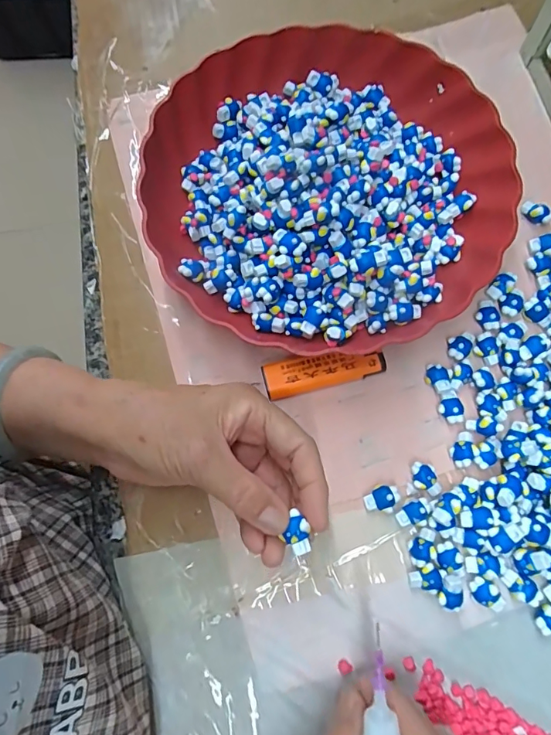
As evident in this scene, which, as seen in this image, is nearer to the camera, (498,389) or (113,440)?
(113,440)

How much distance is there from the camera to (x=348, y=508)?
28.5 cm

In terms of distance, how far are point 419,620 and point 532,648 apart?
0.065m

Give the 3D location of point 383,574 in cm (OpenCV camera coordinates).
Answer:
(6.5, 12.4, 27.2)

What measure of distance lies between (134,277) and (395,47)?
0.843ft

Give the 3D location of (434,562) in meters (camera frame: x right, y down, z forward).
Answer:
(0.094, 0.115, 0.267)

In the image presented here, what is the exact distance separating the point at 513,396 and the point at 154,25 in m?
0.444

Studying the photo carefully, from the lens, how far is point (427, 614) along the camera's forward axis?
267mm

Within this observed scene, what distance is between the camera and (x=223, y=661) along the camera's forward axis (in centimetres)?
26.5

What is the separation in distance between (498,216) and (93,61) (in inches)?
14.48

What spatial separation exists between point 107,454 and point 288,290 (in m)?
0.150

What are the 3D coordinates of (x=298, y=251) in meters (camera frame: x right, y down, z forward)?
(0.015, -0.073, 0.289)

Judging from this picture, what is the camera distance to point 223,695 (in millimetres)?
260

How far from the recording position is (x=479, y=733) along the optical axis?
247 mm

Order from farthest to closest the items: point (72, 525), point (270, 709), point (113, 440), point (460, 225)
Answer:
point (460, 225)
point (72, 525)
point (270, 709)
point (113, 440)

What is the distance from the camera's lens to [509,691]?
0.255m

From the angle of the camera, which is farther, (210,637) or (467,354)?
(467,354)

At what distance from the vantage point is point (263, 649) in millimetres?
266

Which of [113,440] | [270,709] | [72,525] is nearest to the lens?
[113,440]

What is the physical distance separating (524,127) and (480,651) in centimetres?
39.0

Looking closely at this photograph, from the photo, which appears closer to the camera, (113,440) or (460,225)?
(113,440)

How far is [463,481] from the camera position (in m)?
0.284

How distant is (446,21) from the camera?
0.403m
